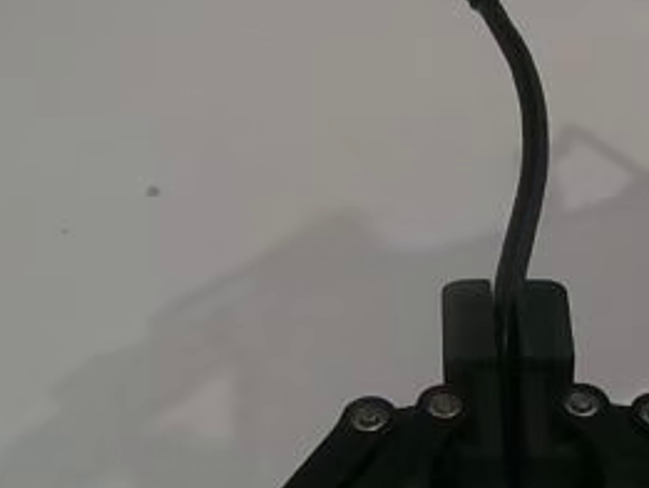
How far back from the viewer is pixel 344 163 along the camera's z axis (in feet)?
1.183

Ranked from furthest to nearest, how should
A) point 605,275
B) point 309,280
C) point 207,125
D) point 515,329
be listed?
point 207,125 → point 309,280 → point 605,275 → point 515,329

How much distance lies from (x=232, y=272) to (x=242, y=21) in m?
0.142

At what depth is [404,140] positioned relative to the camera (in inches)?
13.91

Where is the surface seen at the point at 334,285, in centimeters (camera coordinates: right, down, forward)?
(0.4, 1.4, 32.9)

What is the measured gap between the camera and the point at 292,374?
315 millimetres

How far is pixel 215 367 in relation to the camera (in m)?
0.332

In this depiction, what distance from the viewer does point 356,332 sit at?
0.314 m

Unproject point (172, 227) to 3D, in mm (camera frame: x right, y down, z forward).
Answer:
(-56, -6, 381)

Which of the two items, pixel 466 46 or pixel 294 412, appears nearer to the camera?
pixel 294 412

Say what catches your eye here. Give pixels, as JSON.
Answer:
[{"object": "data cable", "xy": [525, 153]}]

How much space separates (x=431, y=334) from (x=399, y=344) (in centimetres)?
1.1

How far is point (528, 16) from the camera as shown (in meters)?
0.361

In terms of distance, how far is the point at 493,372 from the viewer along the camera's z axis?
157 mm

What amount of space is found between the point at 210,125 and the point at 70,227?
0.223ft

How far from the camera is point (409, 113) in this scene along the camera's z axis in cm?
36.1

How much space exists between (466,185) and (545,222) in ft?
0.116

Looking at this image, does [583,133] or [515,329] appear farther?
[583,133]
